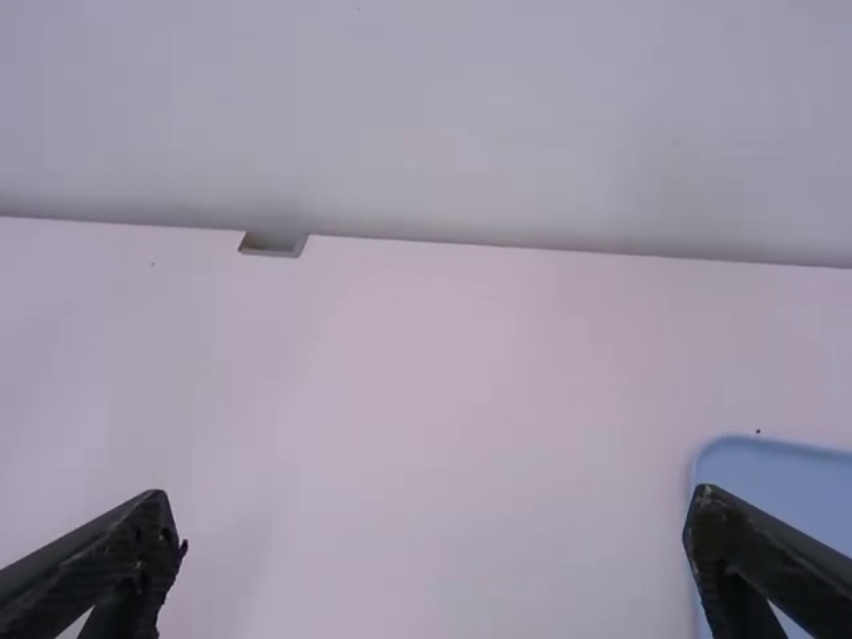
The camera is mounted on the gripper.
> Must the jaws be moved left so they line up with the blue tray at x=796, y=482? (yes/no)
no
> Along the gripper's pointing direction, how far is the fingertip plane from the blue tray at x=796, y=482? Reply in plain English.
Along the tool axis, the blue tray at x=796, y=482 sits beyond the tool tip by 18.7 cm.
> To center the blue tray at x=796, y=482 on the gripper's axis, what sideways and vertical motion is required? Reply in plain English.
The sideways and vertical offset from the gripper's axis to the blue tray at x=796, y=482 is 23.6 cm to the right and 16.4 cm down.
